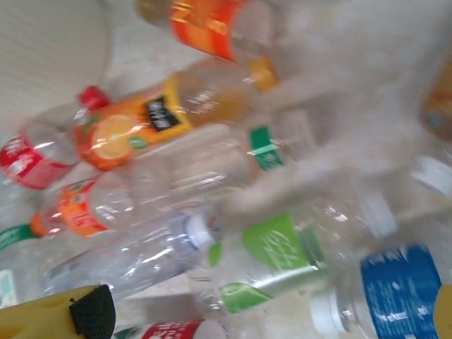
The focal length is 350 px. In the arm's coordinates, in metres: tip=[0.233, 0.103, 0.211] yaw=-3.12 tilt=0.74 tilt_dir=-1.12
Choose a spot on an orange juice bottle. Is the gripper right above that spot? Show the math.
Orange juice bottle: pixel (214, 91)
Going straight down, the gripper lands at: (356, 264)
Gap right in the image: about -0.111 m
Gap up in the image: about 0.145 m
Image right, in the arm's axes = (cos(yaw), sin(yaw)) = (cos(-3.12), sin(-3.12)) = (-1.000, -0.022)
Image up, in the arm's axes = (-sin(yaw), cos(yaw)) = (0.022, -1.000)
Move = gap right * image right + gap up * image up = -0.111 * (-1.000, -0.022) + 0.145 * (0.022, -1.000) = (0.114, -0.143) m
Target = tip + move = (0.233, 0.103) + (0.114, -0.143) = (0.347, -0.040) m
Distance to move = sqrt(0.114^2 + (-0.143)^2) = 0.183 m
Lined up (within 0.02 m)? 0.183 >= 0.02, so no
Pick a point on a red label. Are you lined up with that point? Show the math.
Red label: pixel (21, 163)
Going straight down, the gripper lands at: (356, 264)
Gap right in the image: about -0.326 m
Gap up in the image: about 0.097 m
Image right, in the arm's axes = (cos(yaw), sin(yaw)) = (cos(-3.12), sin(-3.12)) = (-1.000, -0.022)
Image up, in the arm's axes = (-sin(yaw), cos(yaw)) = (0.022, -1.000)
Move = gap right * image right + gap up * image up = -0.326 * (-1.000, -0.022) + 0.097 * (0.022, -1.000) = (0.328, -0.090) m
Target = tip + move = (0.233, 0.103) + (0.328, -0.090) = (0.561, 0.013) m
Distance to move = sqrt(0.328^2 + (-0.090)^2) = 0.340 m
Lined up (within 0.02 m)? 0.340 >= 0.02, so no
